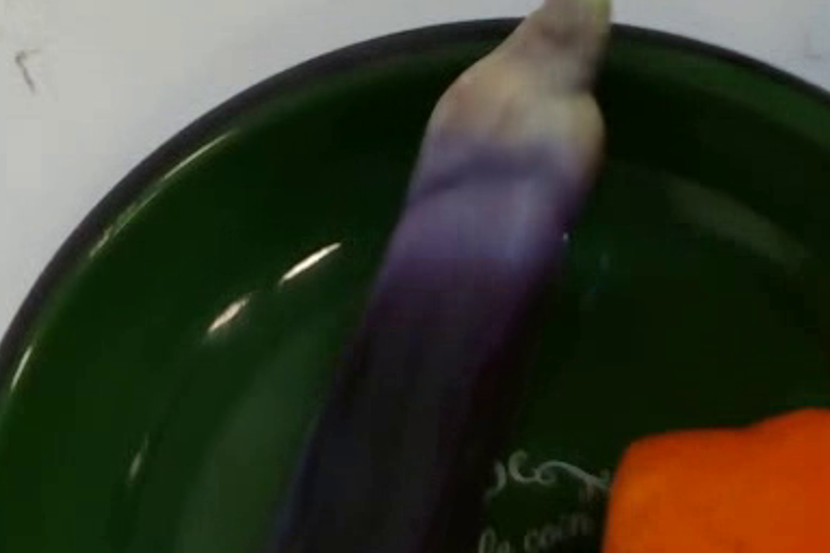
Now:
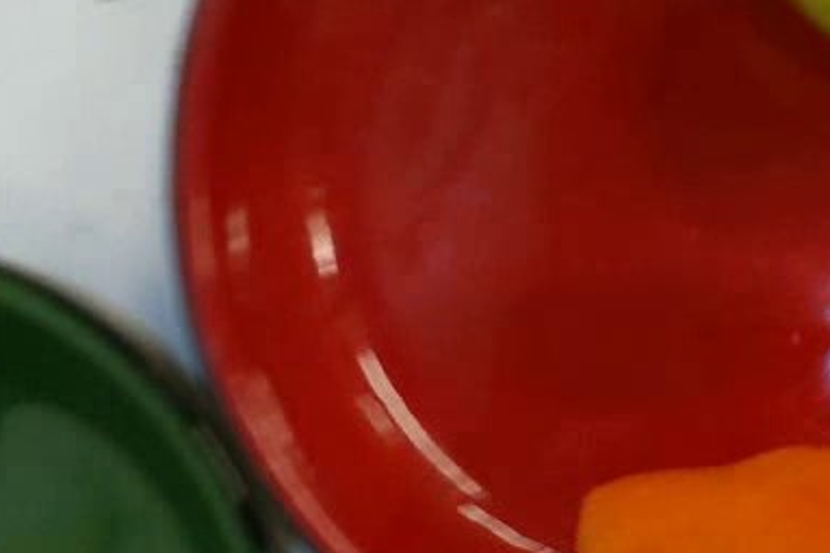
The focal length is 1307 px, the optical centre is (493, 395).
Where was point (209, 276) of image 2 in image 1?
out of view
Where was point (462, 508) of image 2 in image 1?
out of view
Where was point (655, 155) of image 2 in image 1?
out of view
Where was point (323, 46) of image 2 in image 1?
out of view
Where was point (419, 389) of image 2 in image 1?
out of view
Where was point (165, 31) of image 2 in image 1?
out of view
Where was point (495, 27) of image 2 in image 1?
out of view
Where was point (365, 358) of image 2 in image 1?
out of view
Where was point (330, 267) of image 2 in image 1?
out of view
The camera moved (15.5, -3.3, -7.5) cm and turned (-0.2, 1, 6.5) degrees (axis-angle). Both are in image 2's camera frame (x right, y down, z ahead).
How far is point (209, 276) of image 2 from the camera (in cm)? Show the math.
Match in image 1: out of view, so can't triangulate
Depth by eye ≈ 29.5 cm
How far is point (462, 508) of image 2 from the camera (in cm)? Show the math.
Match in image 1: out of view, so can't triangulate
Depth by eye ≈ 30.9 cm
